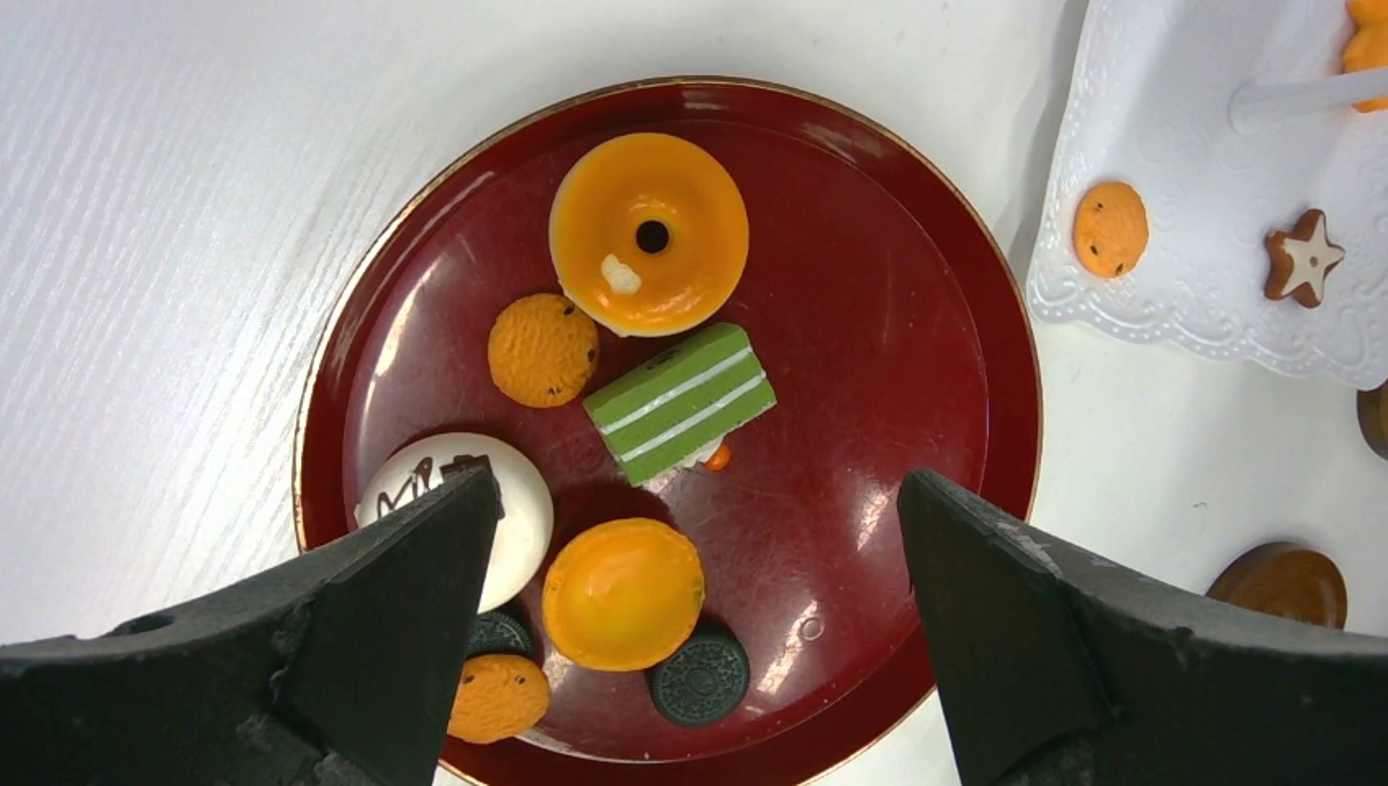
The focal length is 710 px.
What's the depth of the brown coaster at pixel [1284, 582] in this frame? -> 41cm
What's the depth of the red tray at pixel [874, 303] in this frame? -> 31cm
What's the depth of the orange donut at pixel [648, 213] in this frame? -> 24cm
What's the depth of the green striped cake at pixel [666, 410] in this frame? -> 26cm
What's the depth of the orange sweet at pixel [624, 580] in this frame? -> 27cm
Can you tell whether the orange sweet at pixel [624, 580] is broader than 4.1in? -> Nope
